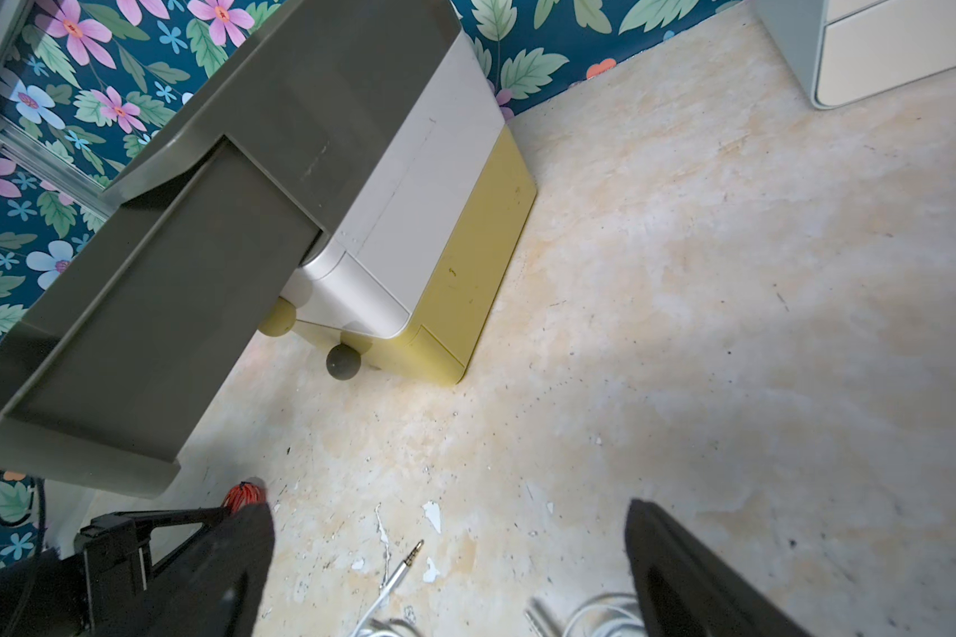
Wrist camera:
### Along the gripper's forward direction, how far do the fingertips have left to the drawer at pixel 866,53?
about 19.5 cm

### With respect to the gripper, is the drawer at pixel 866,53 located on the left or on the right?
right

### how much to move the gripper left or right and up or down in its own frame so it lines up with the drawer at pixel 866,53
right 24.5 cm / up 11.5 cm

